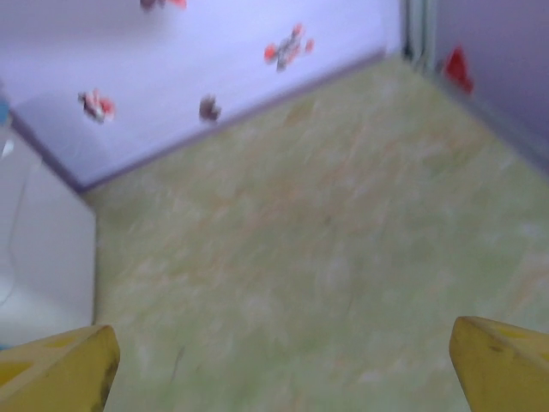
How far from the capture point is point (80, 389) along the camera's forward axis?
78 millimetres

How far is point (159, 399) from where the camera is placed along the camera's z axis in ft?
0.92

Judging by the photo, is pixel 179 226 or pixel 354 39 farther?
pixel 354 39

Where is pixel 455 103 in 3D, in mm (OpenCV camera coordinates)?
(206, -119, 381)

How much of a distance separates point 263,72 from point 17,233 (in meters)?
0.35

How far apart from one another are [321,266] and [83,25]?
37.4cm

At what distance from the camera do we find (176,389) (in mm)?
282

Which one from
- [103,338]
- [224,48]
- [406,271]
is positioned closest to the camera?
[103,338]

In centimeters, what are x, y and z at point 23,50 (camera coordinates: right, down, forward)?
(-28.7, -17.7, 37.5)

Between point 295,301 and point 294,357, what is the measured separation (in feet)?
0.15

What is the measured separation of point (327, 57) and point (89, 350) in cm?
48.5

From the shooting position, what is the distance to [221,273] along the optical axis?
33.8 centimetres

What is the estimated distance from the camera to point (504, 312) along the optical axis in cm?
24.1

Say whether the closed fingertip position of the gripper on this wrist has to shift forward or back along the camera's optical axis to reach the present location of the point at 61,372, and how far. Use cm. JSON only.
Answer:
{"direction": "back", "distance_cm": 2.1}

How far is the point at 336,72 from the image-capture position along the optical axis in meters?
0.49

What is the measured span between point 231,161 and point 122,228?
16.3 centimetres

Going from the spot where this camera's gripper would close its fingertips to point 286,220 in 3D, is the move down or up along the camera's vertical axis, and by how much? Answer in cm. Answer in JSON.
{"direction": "up", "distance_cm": 2.2}

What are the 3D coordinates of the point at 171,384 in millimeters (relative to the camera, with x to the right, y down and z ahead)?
(-91, 153, 285)

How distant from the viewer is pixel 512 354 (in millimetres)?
70

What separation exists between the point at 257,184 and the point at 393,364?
0.23 m

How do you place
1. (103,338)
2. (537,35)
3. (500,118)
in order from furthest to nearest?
1. (500,118)
2. (537,35)
3. (103,338)

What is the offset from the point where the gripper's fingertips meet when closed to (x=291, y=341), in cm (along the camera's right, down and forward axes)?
(1.0, 7.5, 18.4)

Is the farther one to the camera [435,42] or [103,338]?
[435,42]

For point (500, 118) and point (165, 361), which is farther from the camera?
point (500, 118)

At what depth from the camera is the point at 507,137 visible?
13.59 inches

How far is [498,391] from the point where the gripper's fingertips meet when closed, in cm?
5.2

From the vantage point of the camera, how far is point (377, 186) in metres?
0.34
